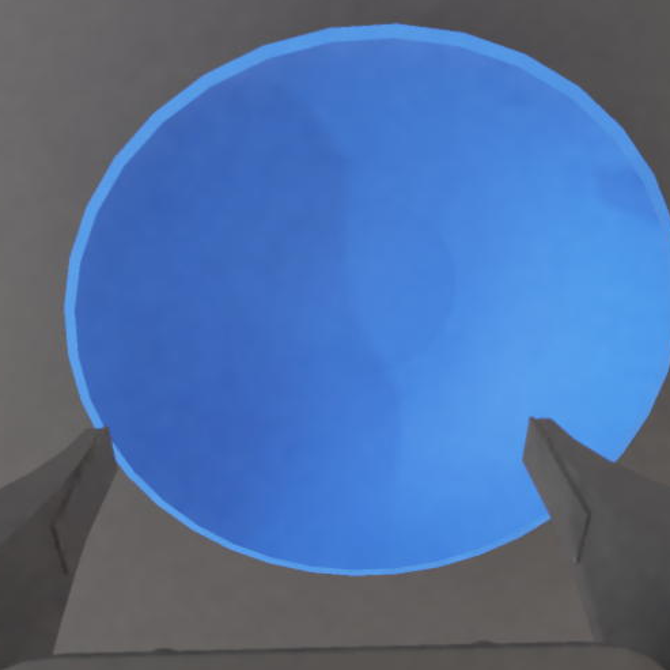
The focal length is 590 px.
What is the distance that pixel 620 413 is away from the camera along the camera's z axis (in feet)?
0.661

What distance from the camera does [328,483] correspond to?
0.246 metres

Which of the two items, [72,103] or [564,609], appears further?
[564,609]

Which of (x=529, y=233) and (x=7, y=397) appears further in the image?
(x=7, y=397)

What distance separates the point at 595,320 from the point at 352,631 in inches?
8.92

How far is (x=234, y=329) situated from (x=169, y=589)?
16.6 centimetres

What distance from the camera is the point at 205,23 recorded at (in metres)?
0.195

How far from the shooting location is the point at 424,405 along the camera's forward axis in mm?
252

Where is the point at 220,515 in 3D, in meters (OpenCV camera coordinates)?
(-0.043, 0.068, 0.221)

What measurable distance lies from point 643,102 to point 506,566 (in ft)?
0.742

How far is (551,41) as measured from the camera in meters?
0.200

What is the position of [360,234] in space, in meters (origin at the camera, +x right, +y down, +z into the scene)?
(0.010, -0.038, 0.224)

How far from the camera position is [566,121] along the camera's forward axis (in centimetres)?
16.5

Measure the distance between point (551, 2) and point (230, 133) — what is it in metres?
0.113

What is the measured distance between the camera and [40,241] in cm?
22.6

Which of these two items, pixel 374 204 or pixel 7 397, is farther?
pixel 7 397

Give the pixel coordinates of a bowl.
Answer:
[370, 296]

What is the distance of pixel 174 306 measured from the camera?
0.217 m
